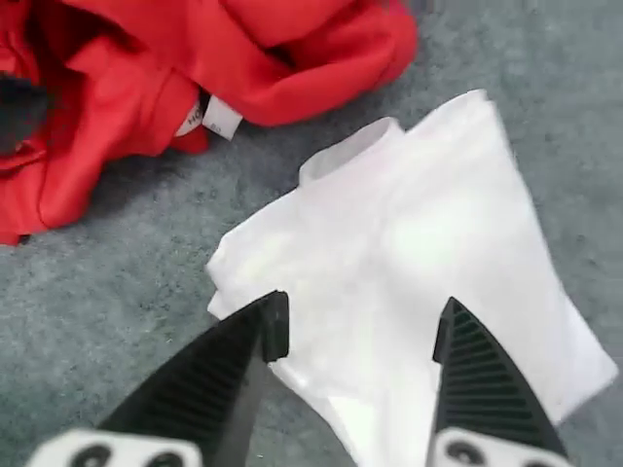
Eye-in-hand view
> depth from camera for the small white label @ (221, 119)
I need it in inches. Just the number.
7.1
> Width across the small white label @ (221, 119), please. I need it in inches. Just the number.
0.5
